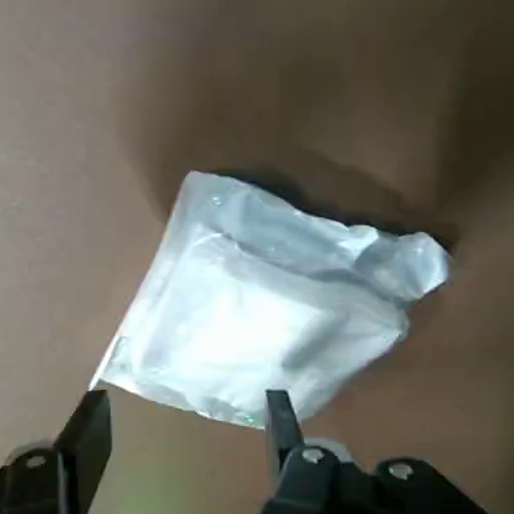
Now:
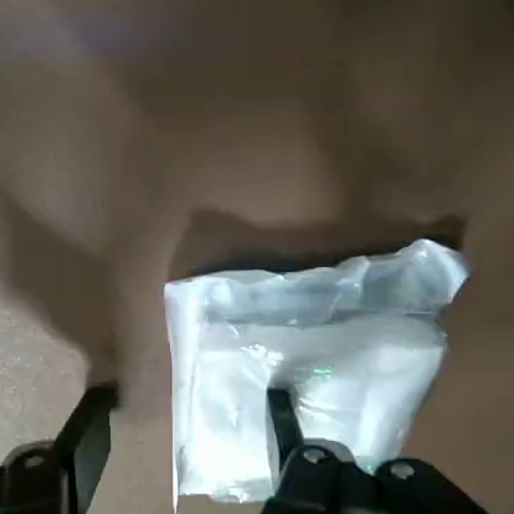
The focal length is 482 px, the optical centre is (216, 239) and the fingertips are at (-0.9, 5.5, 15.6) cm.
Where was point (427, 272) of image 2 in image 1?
[415, 263]
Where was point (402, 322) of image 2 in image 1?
[376, 298]
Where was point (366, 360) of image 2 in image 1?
[332, 321]
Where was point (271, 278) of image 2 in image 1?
[287, 210]
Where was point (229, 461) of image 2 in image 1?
[166, 369]
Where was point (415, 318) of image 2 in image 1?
[388, 299]
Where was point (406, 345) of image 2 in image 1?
[372, 319]
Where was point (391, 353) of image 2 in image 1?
[357, 321]
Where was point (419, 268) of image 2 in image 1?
[410, 257]
